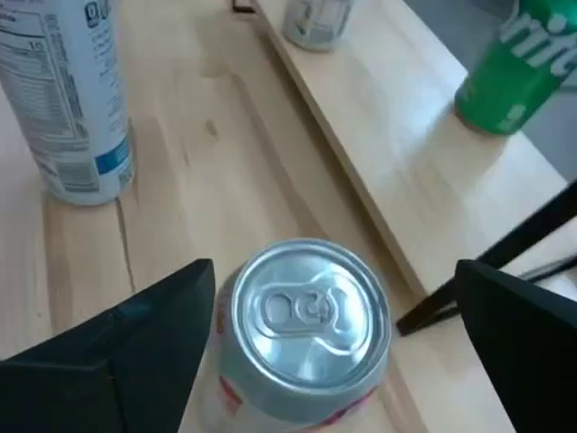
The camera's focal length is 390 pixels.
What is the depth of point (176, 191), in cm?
28.7
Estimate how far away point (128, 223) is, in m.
0.26
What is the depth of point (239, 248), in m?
0.27
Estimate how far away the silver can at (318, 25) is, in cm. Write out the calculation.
Real size ≈ 5.5 cm
Edge pixels: (284, 25), (345, 25)
Size in pixels = 345 − 284 = 61 px
Depth = focal length × real size ÷ size in pixels = 390 × 5.5 ÷ 61 = 35.2 cm
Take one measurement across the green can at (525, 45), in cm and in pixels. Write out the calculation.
Real size ≈ 6.2 cm
Edge pixels: (502, 25), (564, 79)
Size in pixels = √((564 − 502)² + (79 − 25)²) = 82 px
